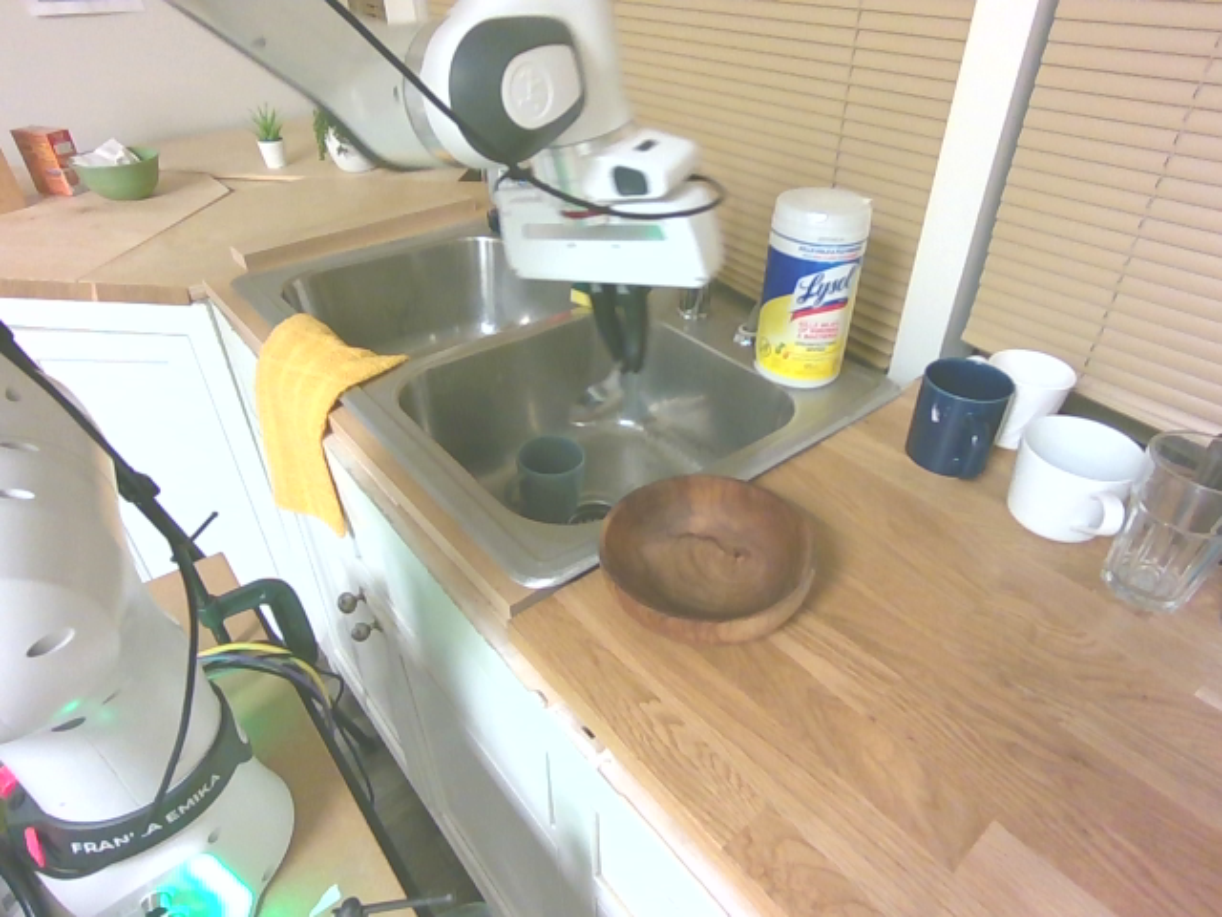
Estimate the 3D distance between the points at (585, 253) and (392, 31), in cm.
21.7
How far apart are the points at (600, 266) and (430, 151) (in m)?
0.18
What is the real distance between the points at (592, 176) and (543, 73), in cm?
9.8
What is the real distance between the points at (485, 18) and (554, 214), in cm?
18.6
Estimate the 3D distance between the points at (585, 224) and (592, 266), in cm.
3.7
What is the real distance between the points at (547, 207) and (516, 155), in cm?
13.6
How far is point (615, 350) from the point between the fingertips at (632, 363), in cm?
2.5
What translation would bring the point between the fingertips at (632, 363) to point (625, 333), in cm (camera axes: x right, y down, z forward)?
-0.8, -2.4, -3.4
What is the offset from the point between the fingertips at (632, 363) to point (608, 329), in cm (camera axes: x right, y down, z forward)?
-2.4, -2.9, -2.7
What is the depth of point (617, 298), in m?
0.67
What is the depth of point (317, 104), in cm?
52.3
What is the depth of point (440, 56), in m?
0.47
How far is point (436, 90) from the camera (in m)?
0.48
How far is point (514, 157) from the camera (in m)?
0.50
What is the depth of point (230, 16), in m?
0.44
